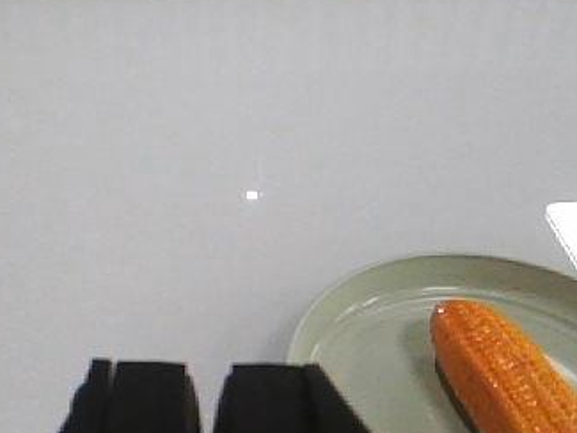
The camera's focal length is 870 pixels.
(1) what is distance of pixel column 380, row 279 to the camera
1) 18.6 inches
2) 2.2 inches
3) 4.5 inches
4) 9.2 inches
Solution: 1) 18.6 inches
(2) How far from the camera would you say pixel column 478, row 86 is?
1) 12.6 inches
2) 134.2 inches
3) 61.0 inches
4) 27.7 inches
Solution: 4) 27.7 inches
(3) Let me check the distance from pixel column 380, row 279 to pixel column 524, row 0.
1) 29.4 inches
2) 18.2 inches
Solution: 2) 18.2 inches
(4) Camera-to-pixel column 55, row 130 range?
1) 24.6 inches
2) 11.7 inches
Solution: 1) 24.6 inches
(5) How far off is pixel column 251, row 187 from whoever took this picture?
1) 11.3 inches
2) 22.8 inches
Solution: 2) 22.8 inches
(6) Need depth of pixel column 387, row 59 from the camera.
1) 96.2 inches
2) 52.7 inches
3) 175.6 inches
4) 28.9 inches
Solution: 4) 28.9 inches
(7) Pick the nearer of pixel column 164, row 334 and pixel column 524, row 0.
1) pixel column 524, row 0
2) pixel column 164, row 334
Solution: 2) pixel column 164, row 334
